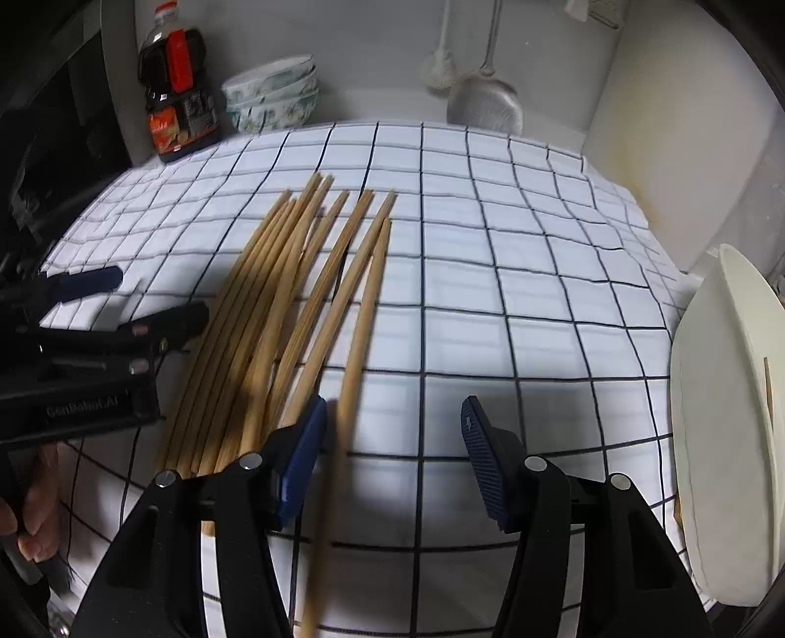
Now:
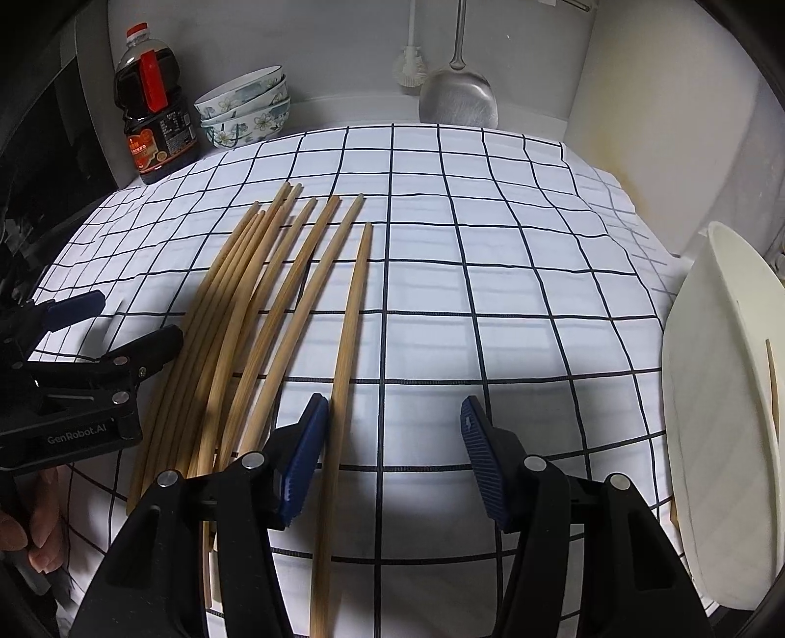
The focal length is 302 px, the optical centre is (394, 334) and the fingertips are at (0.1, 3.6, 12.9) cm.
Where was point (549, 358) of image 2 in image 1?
[573, 360]
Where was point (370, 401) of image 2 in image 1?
[411, 393]
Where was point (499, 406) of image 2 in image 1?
[527, 402]
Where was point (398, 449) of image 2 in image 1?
[437, 439]
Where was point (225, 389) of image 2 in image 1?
[266, 375]
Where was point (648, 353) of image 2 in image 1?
[658, 361]
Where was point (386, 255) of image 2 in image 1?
[421, 252]
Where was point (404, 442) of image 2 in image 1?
[443, 433]
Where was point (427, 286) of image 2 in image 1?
[461, 285]
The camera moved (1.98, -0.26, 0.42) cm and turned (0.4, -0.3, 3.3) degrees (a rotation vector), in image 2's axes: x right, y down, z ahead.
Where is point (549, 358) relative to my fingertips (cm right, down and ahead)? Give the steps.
Same point in image 1: (573, 360)
Lens distortion: too large to triangulate
Depth by eye ~ 14.1 cm
Right of the camera ~ 8.0 cm
Down from the camera ~ 1.2 cm
From the fingertips = (right, down, depth) - fingertips = (8.0, 1.2, 14.1) - (0.1, 3.6, 12.9) = (7.9, -2.4, 1.2) cm
Between the fingers? no
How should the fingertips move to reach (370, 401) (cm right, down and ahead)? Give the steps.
Same point in image 1: (411, 393)
Lens distortion: small
Corrected for the turn = (411, 393) rotated by (-0.4, 0.3, -3.3) degrees = (416, 394)
Parallax in x = 416 - 370 = 46 px
Pixels from centre = 416 - 394 = 22 px
Depth = (focal length * move right - pixels from centre * move ahead) / parallax = (302 * 1.98 - 22 * 0.42) / 46 = (597.96 - 9.24) / 46 = 588.72 / 46 = 12.8 cm
Right of the camera = (x - centre x) * depth / focal length = (370 - 394) * 12.8 / 302 = -1.0 cm
Down from the camera = (y - centre y) * depth / focal length = (401 - 334) * 12.8 / 302 = 2.8 cm
From the fingertips = (right, down, depth) - fingertips = (-1.0, 2.8, 12.8) - (0.1, 3.6, 12.9) = (-1.1, -0.8, -0.1) cm
Between the fingers? yes
